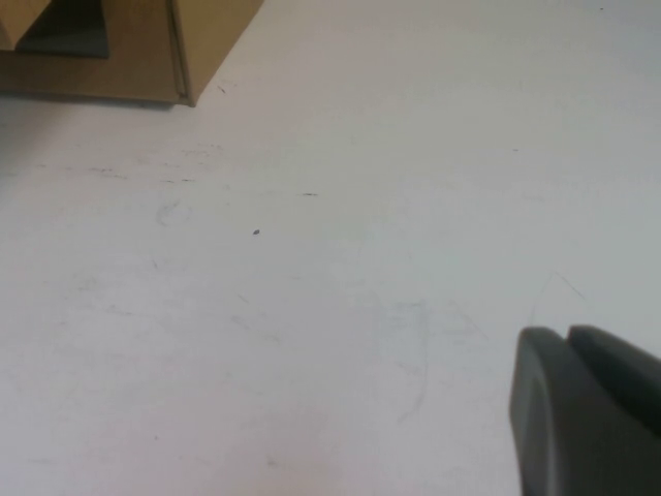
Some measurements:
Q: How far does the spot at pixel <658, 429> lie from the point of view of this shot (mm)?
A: 70
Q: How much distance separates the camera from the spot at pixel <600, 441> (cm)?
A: 7
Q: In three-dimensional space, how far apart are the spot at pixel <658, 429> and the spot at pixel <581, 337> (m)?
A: 0.04
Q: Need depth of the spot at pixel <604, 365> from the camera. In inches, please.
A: 4
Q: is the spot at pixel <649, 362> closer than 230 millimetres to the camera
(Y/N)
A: Y.
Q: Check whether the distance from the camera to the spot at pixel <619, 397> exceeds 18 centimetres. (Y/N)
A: N.
